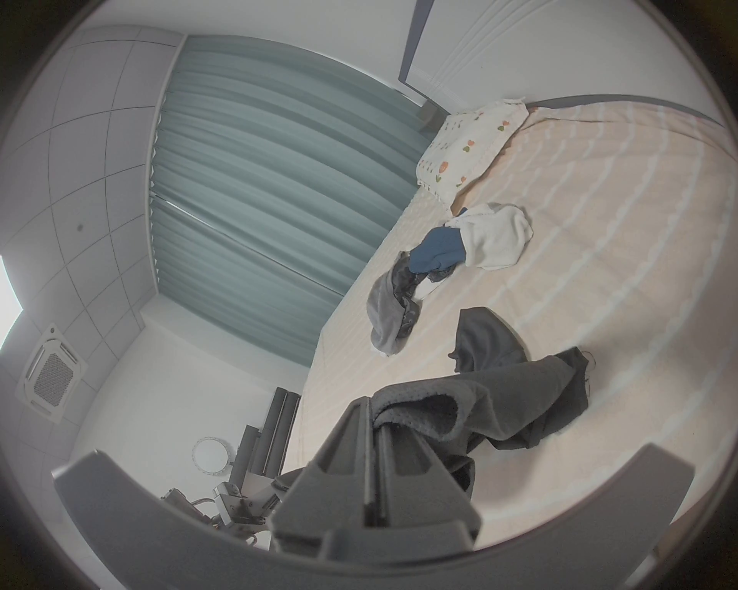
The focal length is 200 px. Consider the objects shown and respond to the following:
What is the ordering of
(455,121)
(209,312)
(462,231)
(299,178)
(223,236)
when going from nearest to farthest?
(462,231)
(455,121)
(299,178)
(223,236)
(209,312)

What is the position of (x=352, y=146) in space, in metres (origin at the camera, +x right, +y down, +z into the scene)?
(-0.113, -1.065, 1.213)

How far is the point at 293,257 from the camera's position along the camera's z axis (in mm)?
1788

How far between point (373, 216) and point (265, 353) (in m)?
2.528

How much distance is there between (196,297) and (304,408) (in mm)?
2293

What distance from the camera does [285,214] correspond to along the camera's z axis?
1537mm

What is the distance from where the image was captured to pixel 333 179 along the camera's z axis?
4.471ft

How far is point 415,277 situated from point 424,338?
177 millimetres

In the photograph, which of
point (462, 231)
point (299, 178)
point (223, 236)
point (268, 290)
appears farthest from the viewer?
point (268, 290)

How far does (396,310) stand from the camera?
546 millimetres

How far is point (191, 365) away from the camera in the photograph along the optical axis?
223.9 centimetres

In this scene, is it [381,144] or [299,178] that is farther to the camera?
[299,178]

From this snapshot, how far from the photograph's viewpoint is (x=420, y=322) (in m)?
0.510

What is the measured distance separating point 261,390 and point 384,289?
296.7cm

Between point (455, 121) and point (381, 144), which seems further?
point (381, 144)

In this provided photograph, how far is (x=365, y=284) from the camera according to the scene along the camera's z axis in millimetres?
1205

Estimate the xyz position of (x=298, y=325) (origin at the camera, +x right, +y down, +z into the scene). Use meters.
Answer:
(-0.843, 0.355, 2.339)

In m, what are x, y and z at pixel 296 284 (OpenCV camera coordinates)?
(-0.726, -0.122, 1.964)

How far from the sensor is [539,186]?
0.985ft

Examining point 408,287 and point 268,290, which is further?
point 268,290

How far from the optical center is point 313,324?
7.593ft

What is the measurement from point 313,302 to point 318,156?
1395mm

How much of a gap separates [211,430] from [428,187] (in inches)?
135.50
